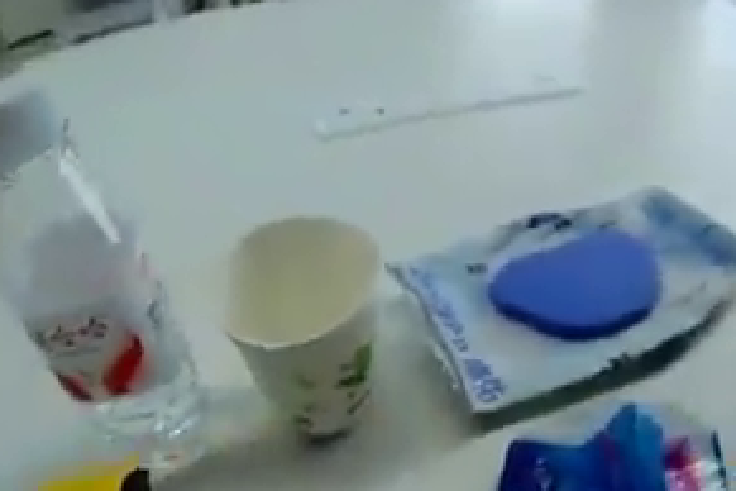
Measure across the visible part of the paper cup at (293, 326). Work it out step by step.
Actual span ≈ 5.6 cm
Endpoints: (227, 321), (373, 333)
Span in pixels = √((373 - 227)² + (333 - 321)²) = 146 px
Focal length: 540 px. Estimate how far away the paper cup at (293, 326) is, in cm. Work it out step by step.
Distance = focal length × actual span / span in pixels = 540 × 5.6 / 146 = 20.7 cm
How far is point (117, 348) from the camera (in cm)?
15.8
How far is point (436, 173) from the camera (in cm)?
41.2
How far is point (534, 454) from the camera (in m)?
0.212
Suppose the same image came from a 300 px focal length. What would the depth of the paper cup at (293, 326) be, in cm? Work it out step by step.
Distance = focal length × actual span / span in pixels = 300 × 5.6 / 146 = 11.5 cm
